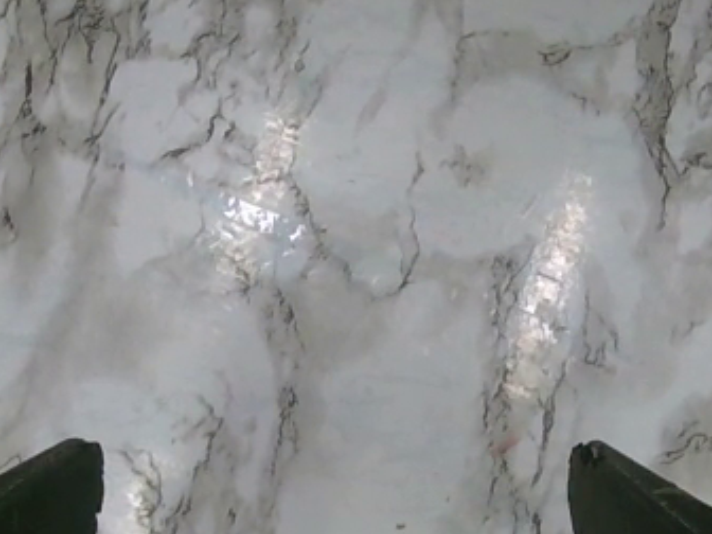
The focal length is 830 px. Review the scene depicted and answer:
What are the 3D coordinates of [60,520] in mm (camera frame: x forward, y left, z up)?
(126, 46, -39)

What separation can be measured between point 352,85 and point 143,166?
0.09m

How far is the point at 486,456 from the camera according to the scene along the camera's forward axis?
0.30m

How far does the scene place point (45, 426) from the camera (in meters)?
0.28

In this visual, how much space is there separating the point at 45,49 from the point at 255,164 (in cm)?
8.7

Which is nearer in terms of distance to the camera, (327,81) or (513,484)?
(513,484)

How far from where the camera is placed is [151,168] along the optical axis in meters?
0.31

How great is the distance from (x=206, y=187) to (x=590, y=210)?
0.482 feet

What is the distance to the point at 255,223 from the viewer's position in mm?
309

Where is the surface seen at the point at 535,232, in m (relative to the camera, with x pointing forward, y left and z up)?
(0.321, -0.069, 0.013)

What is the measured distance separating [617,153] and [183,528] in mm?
219

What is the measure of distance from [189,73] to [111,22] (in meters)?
0.04

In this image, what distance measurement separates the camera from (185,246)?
304 millimetres

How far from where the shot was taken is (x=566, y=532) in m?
0.29

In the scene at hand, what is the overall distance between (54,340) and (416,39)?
0.18m

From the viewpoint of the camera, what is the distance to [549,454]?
0.30m

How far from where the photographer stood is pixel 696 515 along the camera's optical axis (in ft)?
0.34

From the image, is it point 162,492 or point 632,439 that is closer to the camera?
point 162,492

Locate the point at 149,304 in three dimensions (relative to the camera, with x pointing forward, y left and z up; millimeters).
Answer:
(297, 74, -14)

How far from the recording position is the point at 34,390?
286 millimetres

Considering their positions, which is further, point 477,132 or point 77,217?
point 477,132
